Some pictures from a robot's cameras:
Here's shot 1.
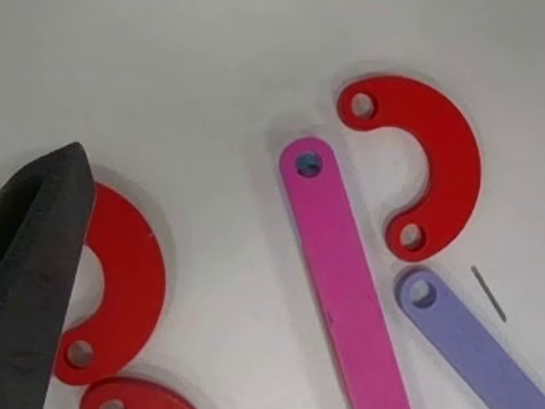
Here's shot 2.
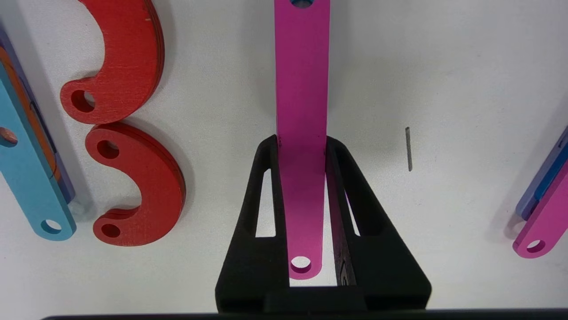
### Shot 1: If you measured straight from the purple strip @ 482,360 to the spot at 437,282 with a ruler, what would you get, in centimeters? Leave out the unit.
3.4

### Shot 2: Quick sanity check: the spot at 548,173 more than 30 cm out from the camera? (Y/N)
N.

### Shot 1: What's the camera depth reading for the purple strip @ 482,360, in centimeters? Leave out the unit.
31.1

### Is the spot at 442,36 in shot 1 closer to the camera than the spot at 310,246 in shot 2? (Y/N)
N.

